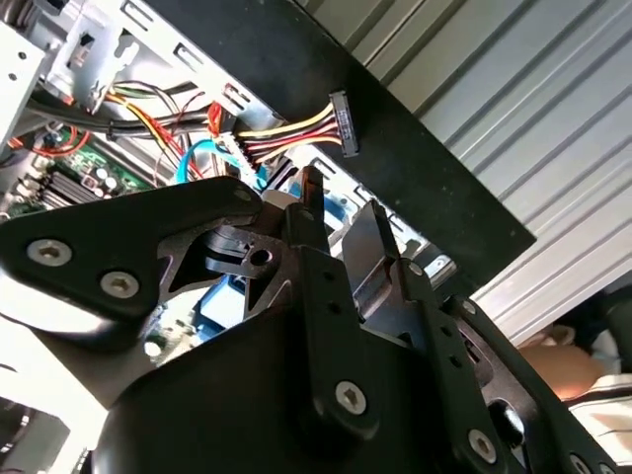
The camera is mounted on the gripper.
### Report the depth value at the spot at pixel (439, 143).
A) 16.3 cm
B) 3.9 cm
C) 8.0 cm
A)

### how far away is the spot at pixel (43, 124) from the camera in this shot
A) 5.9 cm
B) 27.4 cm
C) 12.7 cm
B)

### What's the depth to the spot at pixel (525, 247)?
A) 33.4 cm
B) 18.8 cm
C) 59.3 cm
B)

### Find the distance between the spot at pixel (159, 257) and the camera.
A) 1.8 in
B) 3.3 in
B)

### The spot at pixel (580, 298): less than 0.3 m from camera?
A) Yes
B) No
B)

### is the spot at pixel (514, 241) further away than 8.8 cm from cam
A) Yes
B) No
A)

